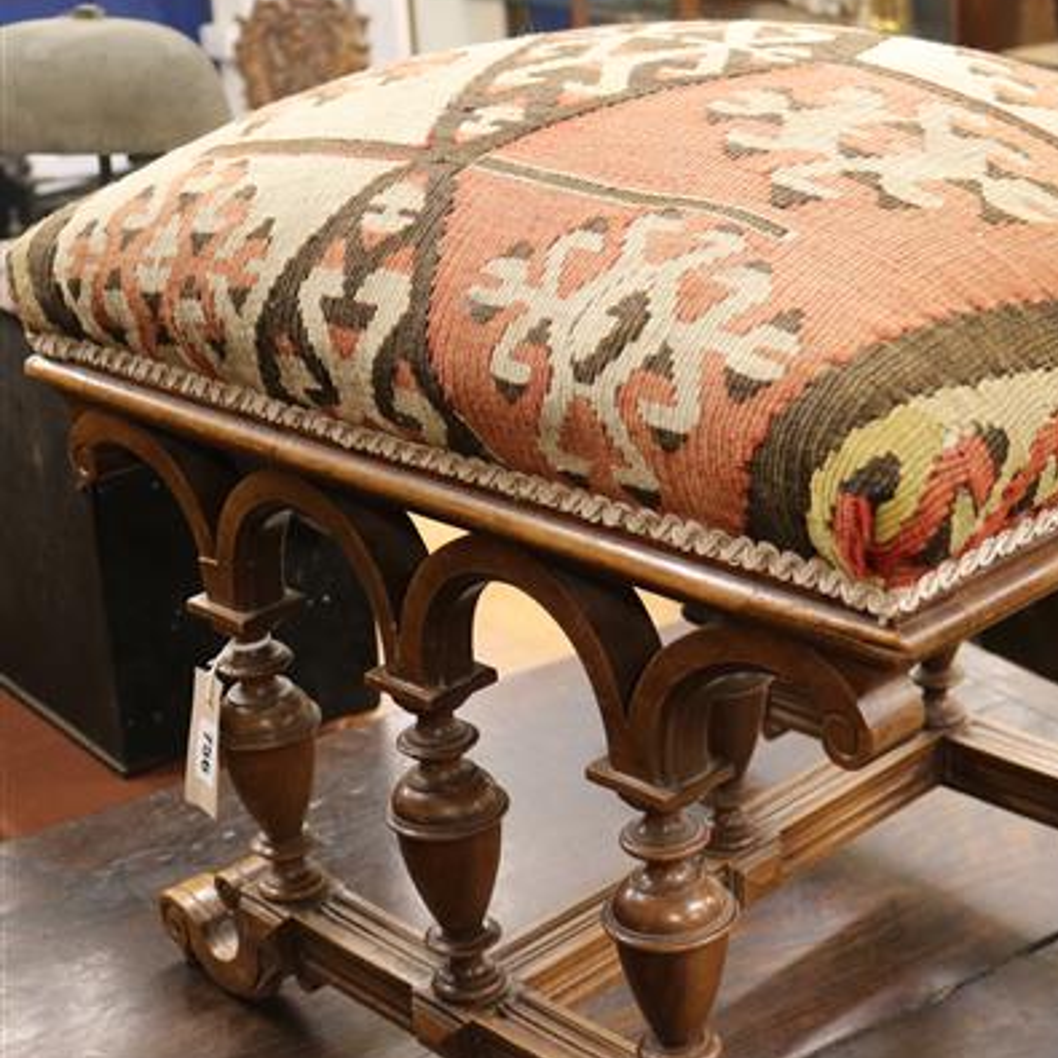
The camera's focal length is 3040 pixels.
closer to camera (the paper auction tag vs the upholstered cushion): The upholstered cushion
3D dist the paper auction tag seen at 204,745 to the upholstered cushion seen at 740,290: 0.49 m
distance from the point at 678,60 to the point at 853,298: 0.31 m
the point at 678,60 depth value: 1.52 m
